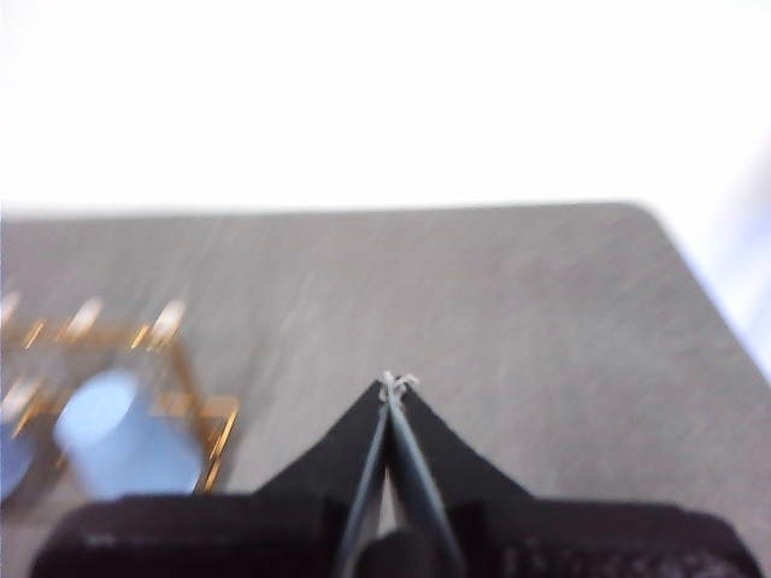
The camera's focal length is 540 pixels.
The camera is 48 cm above the work surface.
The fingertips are 37 cm off the work surface.
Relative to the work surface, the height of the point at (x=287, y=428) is 0 cm.
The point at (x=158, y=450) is 10 cm above the work surface.
